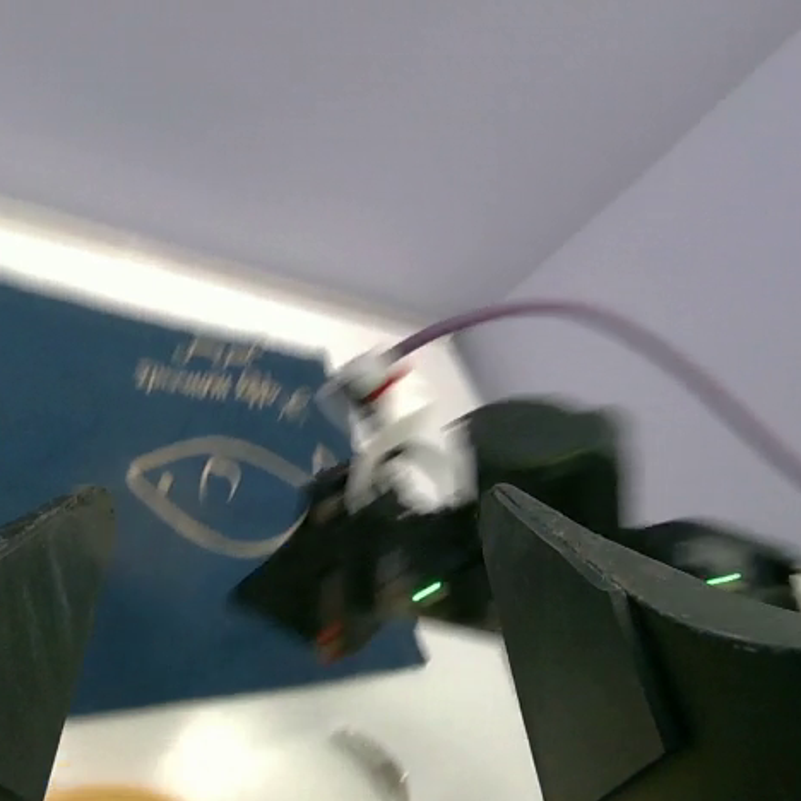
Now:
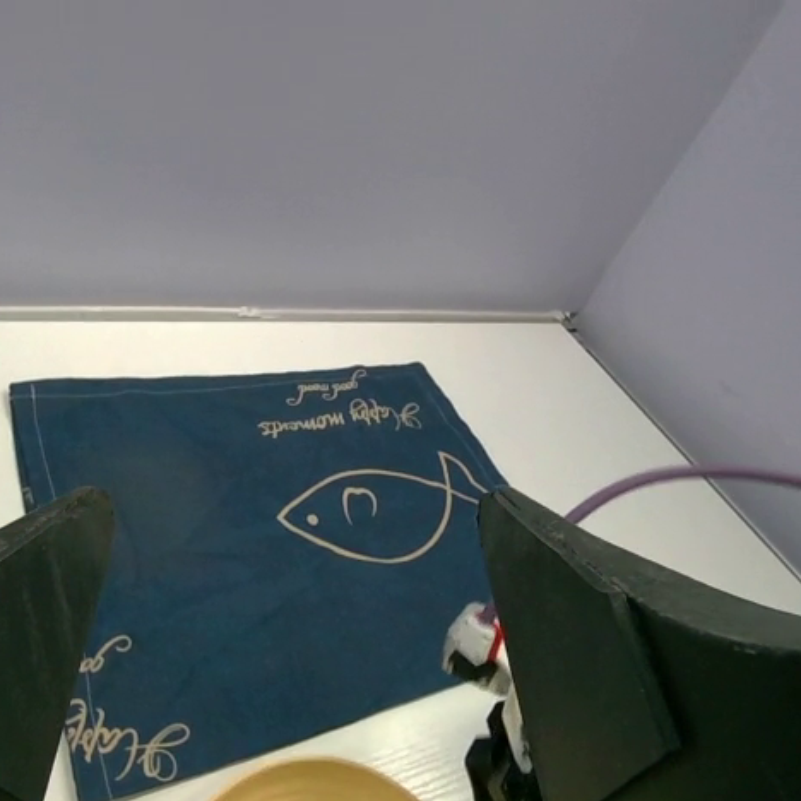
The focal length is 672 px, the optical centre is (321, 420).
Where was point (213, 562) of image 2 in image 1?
hidden
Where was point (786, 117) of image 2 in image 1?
[707, 199]
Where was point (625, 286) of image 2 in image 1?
[520, 312]
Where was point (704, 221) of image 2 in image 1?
[609, 273]
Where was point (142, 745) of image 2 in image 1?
out of view
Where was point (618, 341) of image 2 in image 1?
[500, 363]
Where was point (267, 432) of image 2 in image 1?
[136, 377]
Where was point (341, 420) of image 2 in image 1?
[220, 382]
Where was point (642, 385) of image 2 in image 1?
hidden
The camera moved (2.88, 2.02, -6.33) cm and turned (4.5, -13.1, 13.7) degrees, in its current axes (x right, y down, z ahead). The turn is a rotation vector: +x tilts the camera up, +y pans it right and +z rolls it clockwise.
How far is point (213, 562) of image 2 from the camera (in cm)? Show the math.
Same point in image 1: hidden, so can't triangulate
Depth by eye ~ 53.1 cm
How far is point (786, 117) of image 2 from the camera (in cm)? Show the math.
Same point in image 1: (707, 199)
Lens distortion: small
Corrected for the turn = (707, 199) rotated by (-4.5, 13.1, -13.7) degrees = (856, 109)
Disparity in x = 856 - 786 = 70 px
Pixels from centre = 856 - 321 = 535 px
Depth = (focal length * move right - pixels from centre * move ahead) / disparity = (672 * 2.88 - 535 * (-6.33)) / 70 = (1935.36 - (-3386.55)) / 70 = 5321.91 / 70 = 76.0 cm
